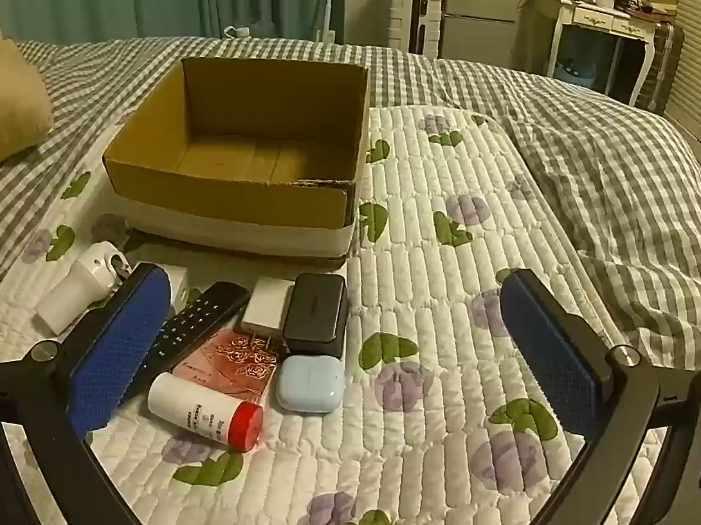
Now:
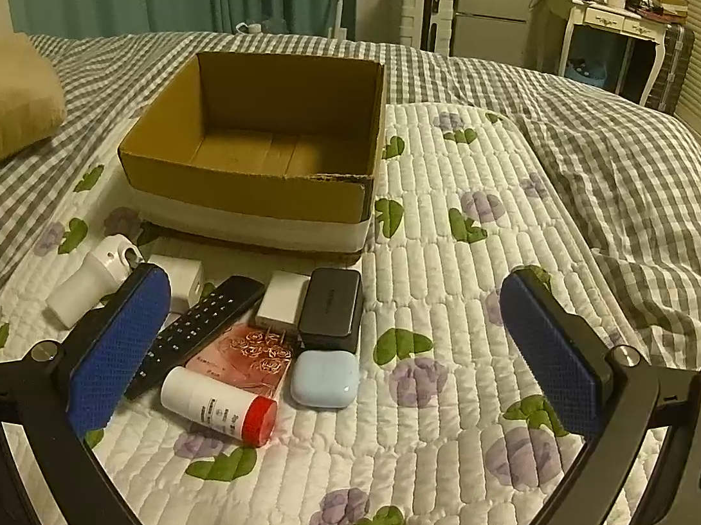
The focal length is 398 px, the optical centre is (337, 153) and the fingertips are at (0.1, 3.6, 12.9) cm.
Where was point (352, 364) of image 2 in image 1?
[337, 369]
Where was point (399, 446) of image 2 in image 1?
[385, 450]
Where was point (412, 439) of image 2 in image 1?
[398, 443]
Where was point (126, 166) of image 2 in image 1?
[111, 173]
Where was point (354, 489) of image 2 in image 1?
[341, 493]
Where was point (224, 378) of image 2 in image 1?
[210, 384]
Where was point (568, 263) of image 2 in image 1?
[553, 265]
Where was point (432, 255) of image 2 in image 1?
[417, 259]
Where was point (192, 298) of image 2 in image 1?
[178, 304]
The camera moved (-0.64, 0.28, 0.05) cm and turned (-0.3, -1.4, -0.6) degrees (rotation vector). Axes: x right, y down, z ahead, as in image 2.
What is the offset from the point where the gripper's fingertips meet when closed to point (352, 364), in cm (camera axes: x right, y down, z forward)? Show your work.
In image 1: (337, 369)
Lens distortion: too large to triangulate
Estimated depth ≈ 25.9 cm
Right of the camera ≈ 1.1 cm
Down from the camera ≈ 15.2 cm
From the fingertips = (right, down, depth) - fingertips = (1.1, 15.2, 25.9) - (0.1, 3.6, 12.9) = (1.0, 11.6, 13.0) cm
Between the fingers? no
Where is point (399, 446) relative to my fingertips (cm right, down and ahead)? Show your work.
In image 1: (385, 450)
Lens distortion: too large to triangulate
Estimated depth ≈ 21.1 cm
Right of the camera ≈ 4.2 cm
Down from the camera ≈ 19.6 cm
From the fingertips = (right, down, depth) - fingertips = (4.2, 19.6, 21.1) - (0.1, 3.6, 12.9) = (4.1, 16.0, 8.2) cm
Between the fingers? no
